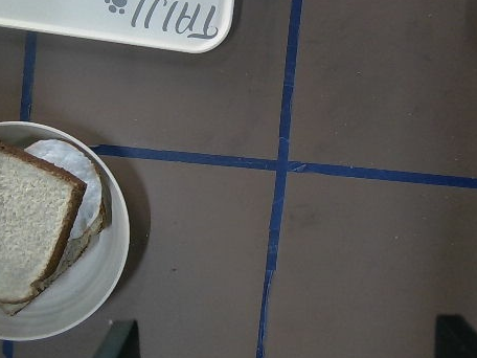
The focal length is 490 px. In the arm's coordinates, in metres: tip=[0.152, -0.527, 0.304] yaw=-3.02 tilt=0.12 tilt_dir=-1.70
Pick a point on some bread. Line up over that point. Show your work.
Bread: at (14, 210)
Going straight down, the gripper lands at: (252, 216)
Gap right in the image ≈ -0.207 m
Gap up in the image ≈ 0.016 m
Image right, in the arm's axes = (cos(yaw), sin(yaw)) = (cos(-3.02), sin(-3.02)) = (-0.993, -0.121)
Image up, in the arm's axes = (-sin(yaw), cos(yaw)) = (0.121, -0.993)
Move = gap right × image right + gap up × image up = -0.207 × (-0.993, -0.121) + 0.016 × (0.121, -0.993) = (0.207, 0.009) m
Goal = tip + move = (0.152, -0.527) + (0.207, 0.009) = (0.359, -0.518) m
Distance to move = √(0.207² + 0.009²) = 0.207 m
Lined up already (within 0.02 m)? 0.207 ≥ 0.02, so no
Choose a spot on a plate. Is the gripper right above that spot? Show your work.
Plate: at (74, 296)
Going straight down, the gripper lands at: (252, 216)
Gap right in the image ≈ -0.169 m
Gap up in the image ≈ -0.070 m
Image right, in the arm's axes = (cos(yaw), sin(yaw)) = (cos(-3.02), sin(-3.02)) = (-0.993, -0.121)
Image up, in the arm's axes = (-sin(yaw), cos(yaw)) = (0.121, -0.993)
Move = gap right × image right + gap up × image up = -0.169 × (-0.993, -0.121) + (-0.070) × (0.121, -0.993) = (0.159, 0.090) m
Goal = tip + move = (0.152, -0.527) + (0.159, 0.090) = (0.311, -0.437) m
Distance to move = √(0.159² + 0.090²) = 0.183 m
Lined up (within 0.02 m)? 0.183 ≥ 0.02, so no
